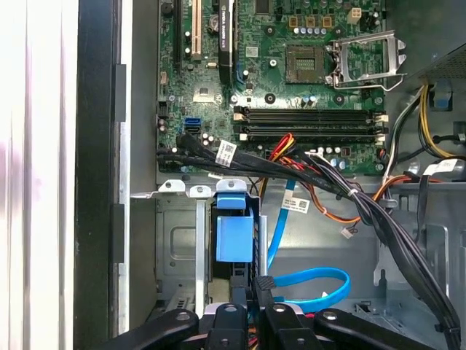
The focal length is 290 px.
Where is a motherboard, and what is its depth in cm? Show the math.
Location: (291, 81)
Opposite edges: (158, 87), (365, 87)
Apparent size = 365 - 158 = 207 px
True size ~ 21.9 cm
Distance = focal length * true size / apparent size = 290 * 21.9 / 207 = 30.7 cm
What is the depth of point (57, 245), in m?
0.32
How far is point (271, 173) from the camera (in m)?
0.24
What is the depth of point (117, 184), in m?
0.15
